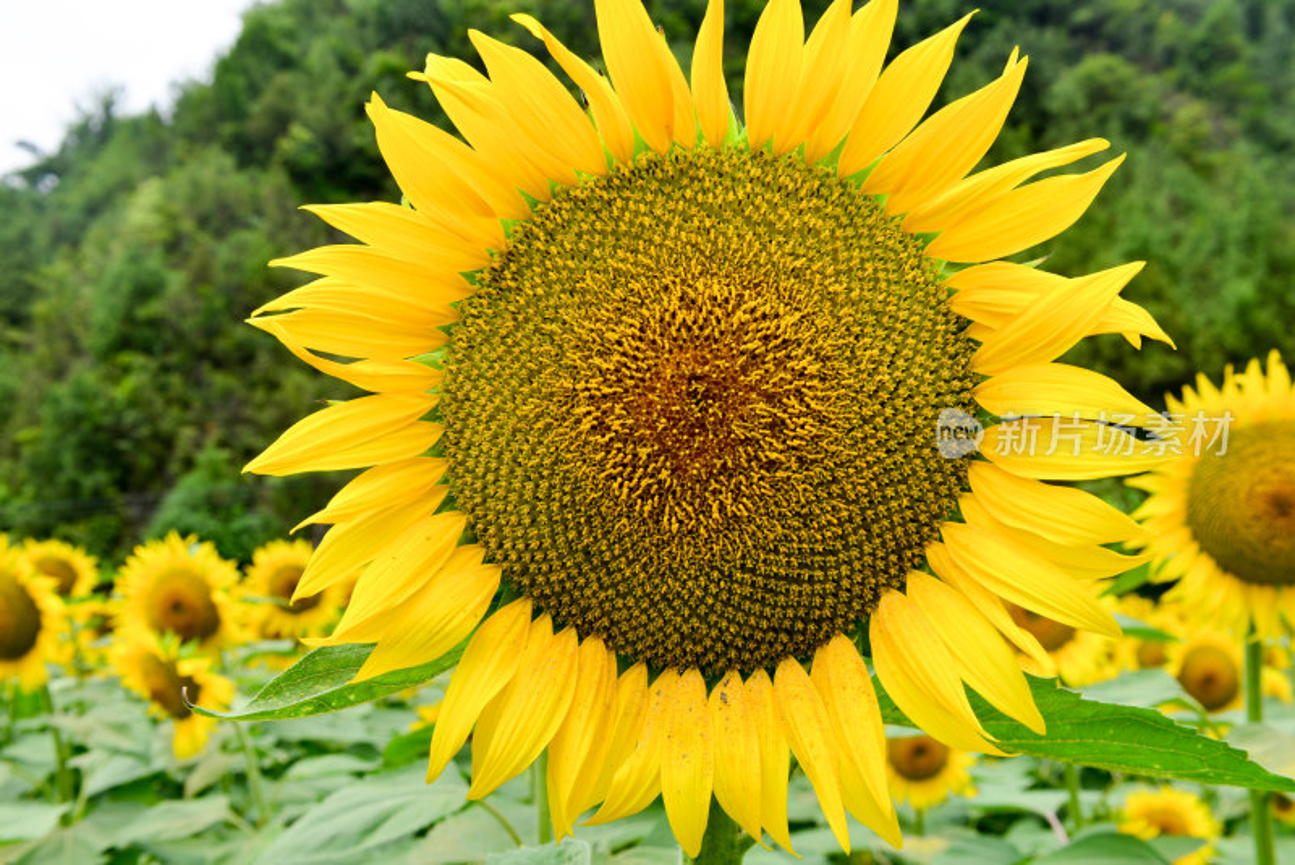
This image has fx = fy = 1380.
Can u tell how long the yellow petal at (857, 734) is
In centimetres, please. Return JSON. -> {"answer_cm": 6.8}
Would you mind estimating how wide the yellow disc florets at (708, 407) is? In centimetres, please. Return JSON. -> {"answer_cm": 16.3}
